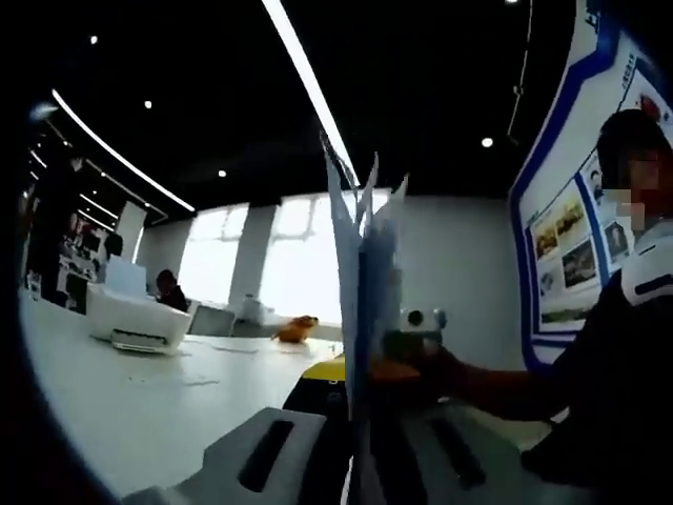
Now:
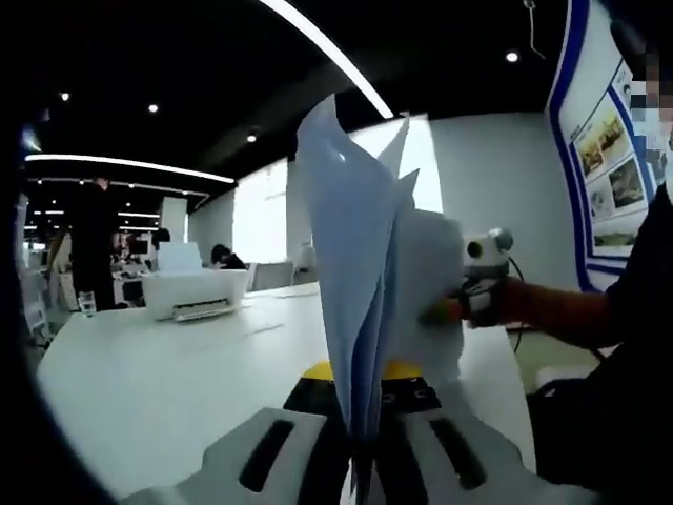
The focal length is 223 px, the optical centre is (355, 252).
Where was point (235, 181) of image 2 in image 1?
[195, 211]
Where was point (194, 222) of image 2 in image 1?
[147, 238]
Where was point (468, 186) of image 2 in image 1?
[418, 266]
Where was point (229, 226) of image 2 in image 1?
[179, 256]
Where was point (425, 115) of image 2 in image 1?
[390, 190]
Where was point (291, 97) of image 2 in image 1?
[270, 144]
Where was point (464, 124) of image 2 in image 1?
[425, 204]
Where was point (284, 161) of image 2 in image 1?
[245, 206]
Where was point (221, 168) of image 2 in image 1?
[186, 193]
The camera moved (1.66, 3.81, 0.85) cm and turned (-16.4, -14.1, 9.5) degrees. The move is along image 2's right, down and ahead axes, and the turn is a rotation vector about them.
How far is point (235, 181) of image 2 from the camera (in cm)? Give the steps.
In image 1: (195, 211)
Lens distortion: too large to triangulate
Depth ≈ 406.2 cm
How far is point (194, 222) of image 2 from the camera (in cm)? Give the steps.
In image 1: (147, 238)
Lens distortion: too large to triangulate
Depth ≈ 561.6 cm
